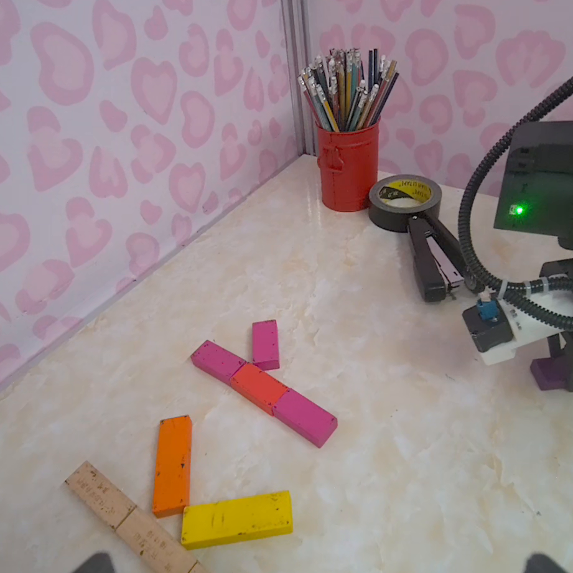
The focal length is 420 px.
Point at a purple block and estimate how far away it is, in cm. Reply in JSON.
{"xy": [295, 410], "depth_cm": 41.2}
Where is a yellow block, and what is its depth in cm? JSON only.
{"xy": [257, 517], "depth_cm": 34.5}
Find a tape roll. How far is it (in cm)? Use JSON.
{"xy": [402, 195], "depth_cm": 63.4}
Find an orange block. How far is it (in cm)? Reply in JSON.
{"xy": [175, 439], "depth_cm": 40.2}
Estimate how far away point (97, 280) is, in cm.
57.6
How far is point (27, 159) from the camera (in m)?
0.46
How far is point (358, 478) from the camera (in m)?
0.37
